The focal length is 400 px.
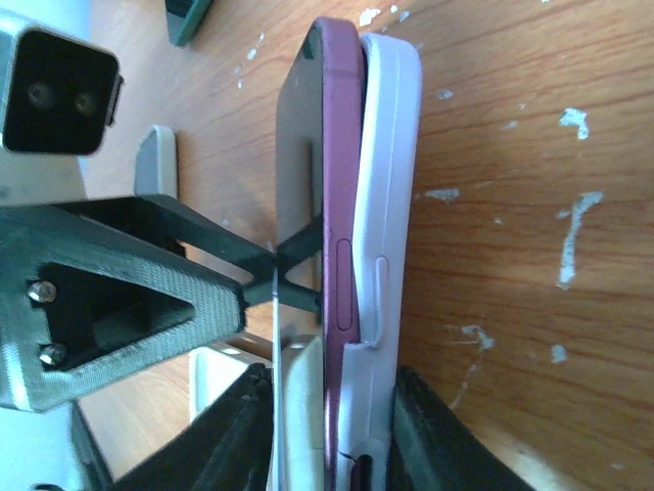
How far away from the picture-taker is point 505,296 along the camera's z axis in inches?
3.65

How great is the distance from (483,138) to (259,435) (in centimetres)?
8.6

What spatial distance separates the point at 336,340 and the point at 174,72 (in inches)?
10.82

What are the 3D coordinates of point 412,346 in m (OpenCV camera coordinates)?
(0.024, 0.029, 0.114)

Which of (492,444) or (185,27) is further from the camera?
(185,27)

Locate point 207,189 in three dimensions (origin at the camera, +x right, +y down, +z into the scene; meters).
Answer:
(-0.069, -0.031, 0.232)

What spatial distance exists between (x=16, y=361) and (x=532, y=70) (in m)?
0.167

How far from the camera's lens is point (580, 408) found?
80 mm

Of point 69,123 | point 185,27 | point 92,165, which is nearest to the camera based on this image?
point 69,123

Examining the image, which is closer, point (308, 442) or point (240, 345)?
point (308, 442)

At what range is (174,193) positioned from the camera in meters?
0.267

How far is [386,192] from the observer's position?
0.247 feet

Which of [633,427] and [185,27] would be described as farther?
[185,27]

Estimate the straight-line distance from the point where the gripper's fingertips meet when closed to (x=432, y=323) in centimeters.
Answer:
3.2

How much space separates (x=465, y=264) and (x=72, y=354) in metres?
0.127

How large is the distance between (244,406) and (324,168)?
4.6 cm

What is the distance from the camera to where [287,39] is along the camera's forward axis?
0.169m

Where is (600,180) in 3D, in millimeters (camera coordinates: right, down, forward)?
(54, -12, 78)

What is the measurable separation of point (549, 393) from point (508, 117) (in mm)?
62

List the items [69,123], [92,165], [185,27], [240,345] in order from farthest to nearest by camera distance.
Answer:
1. [92,165]
2. [185,27]
3. [240,345]
4. [69,123]

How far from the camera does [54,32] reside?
13.0cm

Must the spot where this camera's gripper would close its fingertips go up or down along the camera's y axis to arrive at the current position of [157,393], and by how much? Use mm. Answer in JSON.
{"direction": "down", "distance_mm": 80}

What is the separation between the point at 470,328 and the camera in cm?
10.0

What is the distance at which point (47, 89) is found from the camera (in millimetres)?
134

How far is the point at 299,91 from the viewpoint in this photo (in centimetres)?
9.6

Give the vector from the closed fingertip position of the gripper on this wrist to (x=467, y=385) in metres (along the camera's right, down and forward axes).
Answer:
(0.034, 0.003, 0.004)

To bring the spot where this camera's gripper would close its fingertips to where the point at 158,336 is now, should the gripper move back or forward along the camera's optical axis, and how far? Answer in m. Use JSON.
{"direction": "forward", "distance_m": 0.031}
